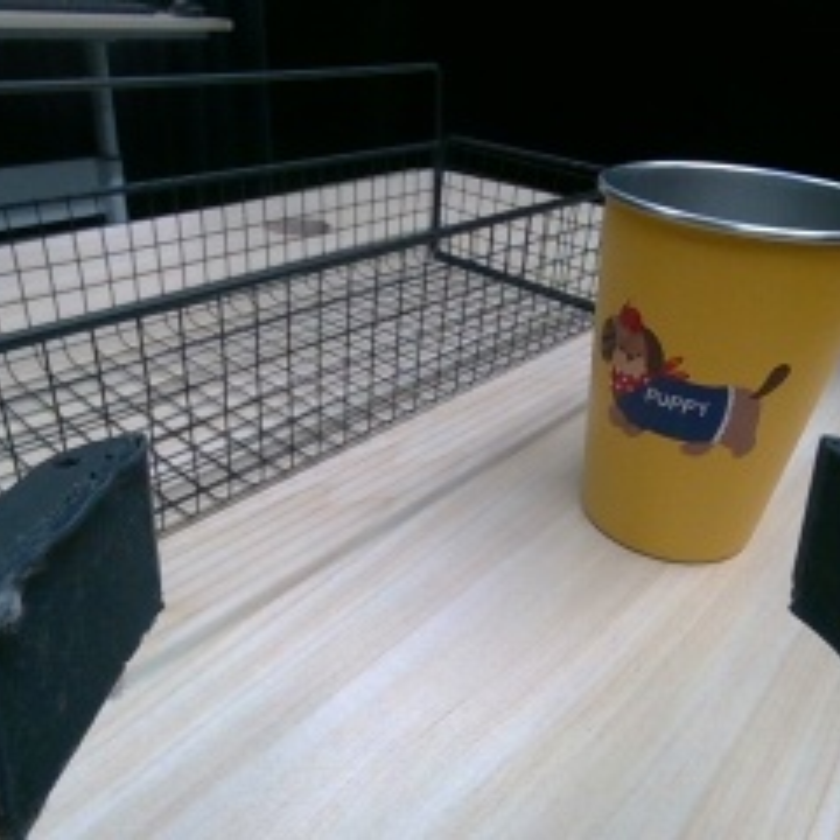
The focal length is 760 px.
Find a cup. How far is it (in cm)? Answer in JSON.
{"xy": [726, 369], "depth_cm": 20.4}
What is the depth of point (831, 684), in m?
0.20
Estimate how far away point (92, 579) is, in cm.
7.5
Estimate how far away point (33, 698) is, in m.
0.07
